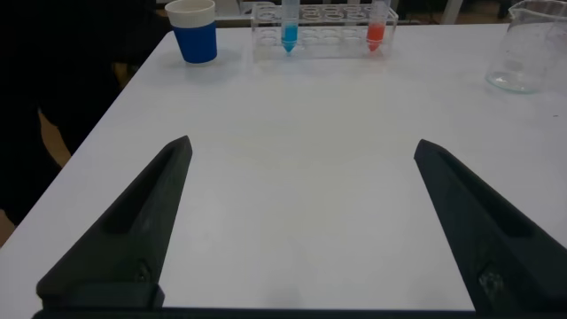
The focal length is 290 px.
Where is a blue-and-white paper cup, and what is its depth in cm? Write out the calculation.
Location: (190, 12)
Opposite edges: (175, 32), (214, 30)
Size in pixels = √((214 − 175)² + (32 − 30)²) = 39 px
Real size ≈ 6.2 cm
Depth = focal length × real size ÷ size in pixels = 290 × 6.2 ÷ 39 = 46.1 cm
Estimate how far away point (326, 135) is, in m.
0.354
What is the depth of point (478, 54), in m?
0.509
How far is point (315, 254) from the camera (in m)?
0.241
